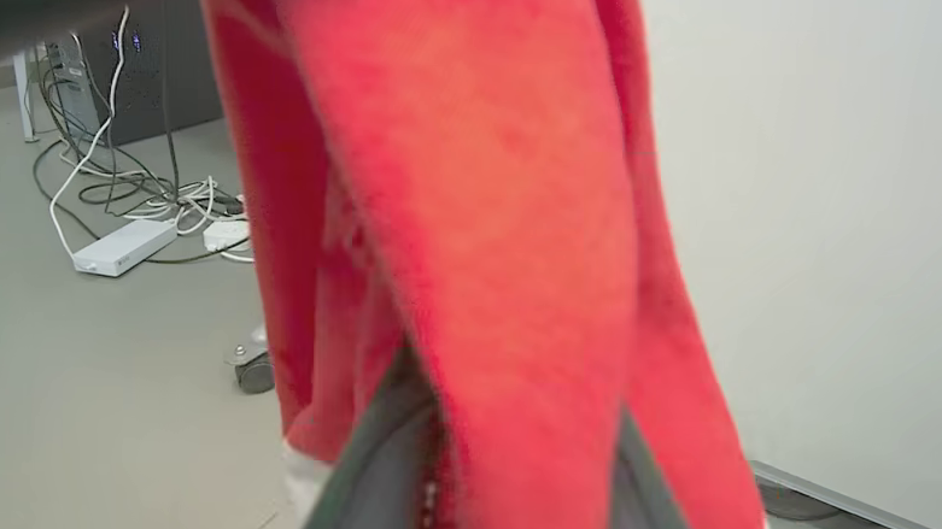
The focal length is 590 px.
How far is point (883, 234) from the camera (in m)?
0.52
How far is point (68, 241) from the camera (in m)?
1.21
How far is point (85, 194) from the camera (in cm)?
142.3
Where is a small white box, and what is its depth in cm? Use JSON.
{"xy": [145, 236], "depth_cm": 120.2}
